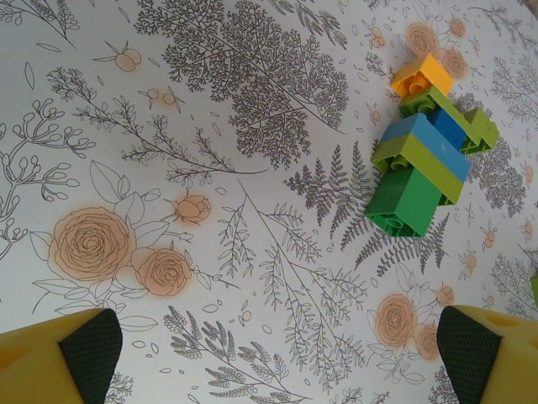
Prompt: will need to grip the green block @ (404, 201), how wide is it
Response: 43 millimetres

